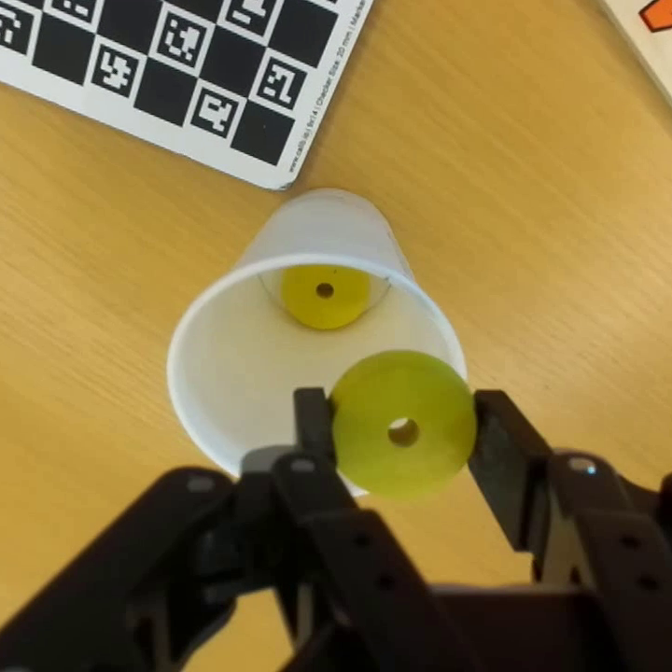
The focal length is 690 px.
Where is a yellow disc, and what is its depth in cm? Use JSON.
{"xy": [401, 395], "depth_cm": 15.7}
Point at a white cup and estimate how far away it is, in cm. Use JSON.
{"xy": [248, 356], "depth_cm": 25.4}
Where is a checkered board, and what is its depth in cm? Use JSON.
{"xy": [206, 76], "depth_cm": 25.6}
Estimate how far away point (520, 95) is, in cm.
25.9
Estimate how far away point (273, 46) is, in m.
0.25
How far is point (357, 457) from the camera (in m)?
0.16
